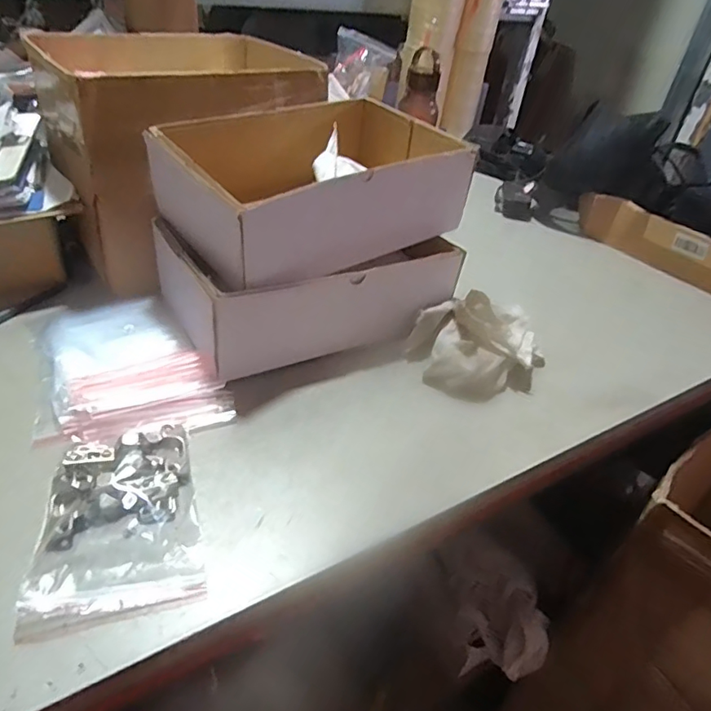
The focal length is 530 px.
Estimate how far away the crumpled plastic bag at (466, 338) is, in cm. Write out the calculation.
Endpoints: (406, 356), (543, 356)
True size ≈ 15.4 cm
Size in pixels = 543 - 406 = 137 px
Depth = focal length × true size / size in pixels = 530 × 15.4 / 137 = 59.6 cm
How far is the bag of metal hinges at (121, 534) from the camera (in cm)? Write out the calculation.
Endpoints: (182, 427), (15, 643)
True size ≈ 20.5 cm
Size in pixels = √((182 - 15)² + (643 - 427)²) = 273 px
Depth = focal length × true size / size in pixels = 530 × 20.5 / 273 = 39.8 cm
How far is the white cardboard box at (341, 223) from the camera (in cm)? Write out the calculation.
Endpoints: (156, 209), (475, 166)
True size ≈ 36.2 cm
Size in pixels = √((475 - 156)² + (209 - 166)²) = 322 px
Depth = focal length × true size / size in pixels = 530 × 36.2 / 322 = 59.6 cm
